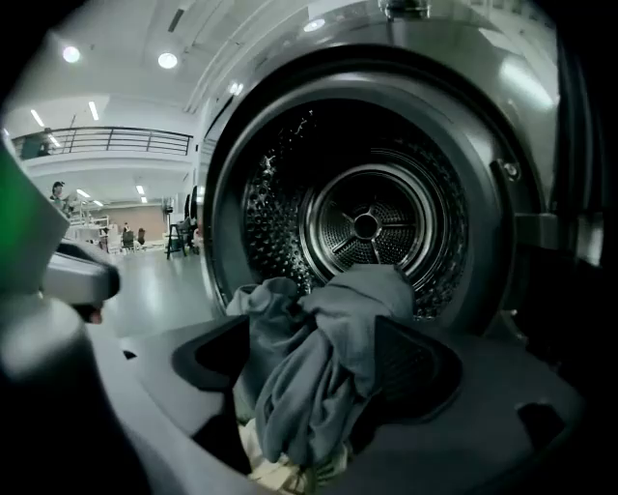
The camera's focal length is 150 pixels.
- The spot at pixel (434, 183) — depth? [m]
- approx. 0.357 metres
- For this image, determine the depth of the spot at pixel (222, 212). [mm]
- approx. 270 millimetres
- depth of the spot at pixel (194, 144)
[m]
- approx. 3.218 metres
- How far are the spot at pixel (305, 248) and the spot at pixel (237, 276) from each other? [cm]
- approx. 40.2 centimetres
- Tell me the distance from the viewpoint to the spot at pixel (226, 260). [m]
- approx. 0.290 metres
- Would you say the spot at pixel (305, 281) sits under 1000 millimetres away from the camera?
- yes
